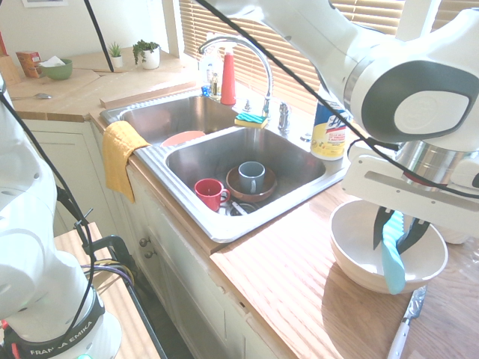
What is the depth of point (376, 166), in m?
0.404
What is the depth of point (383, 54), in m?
0.287
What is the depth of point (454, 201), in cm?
37.6
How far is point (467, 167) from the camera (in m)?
0.327
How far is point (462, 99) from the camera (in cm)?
26.9
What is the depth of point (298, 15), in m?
0.327
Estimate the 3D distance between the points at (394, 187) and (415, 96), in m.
0.172
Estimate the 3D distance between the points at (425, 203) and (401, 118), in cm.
17.3
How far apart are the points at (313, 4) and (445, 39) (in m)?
0.136
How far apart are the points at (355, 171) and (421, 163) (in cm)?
9.1
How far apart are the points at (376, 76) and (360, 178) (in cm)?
18.3
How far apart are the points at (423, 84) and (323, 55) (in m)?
0.139
